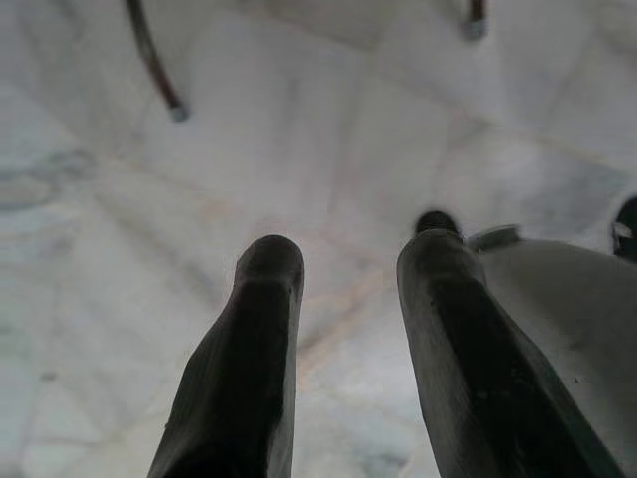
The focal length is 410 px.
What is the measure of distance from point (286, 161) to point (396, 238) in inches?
7.92

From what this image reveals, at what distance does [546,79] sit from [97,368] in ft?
2.79

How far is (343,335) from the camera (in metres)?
0.64

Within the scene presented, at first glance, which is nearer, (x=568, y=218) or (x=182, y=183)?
(x=568, y=218)

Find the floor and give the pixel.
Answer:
(99,249)

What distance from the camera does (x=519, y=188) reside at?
1.881ft

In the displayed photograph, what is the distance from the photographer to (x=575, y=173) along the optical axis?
1.839 feet

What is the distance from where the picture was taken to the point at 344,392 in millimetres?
647

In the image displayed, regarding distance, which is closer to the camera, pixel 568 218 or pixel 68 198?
pixel 568 218

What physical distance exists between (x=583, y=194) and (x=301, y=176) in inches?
15.73

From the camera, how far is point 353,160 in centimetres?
60.3

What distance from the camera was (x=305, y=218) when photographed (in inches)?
24.54

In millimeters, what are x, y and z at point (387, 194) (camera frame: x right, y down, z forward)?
(102, -66, 601)

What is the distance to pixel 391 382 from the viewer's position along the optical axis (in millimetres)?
632

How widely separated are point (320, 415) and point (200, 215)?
373 mm

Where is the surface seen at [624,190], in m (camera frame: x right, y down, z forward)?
(0.420, -0.067, 0.554)

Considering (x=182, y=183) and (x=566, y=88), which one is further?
(x=182, y=183)

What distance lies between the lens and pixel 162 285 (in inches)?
26.49
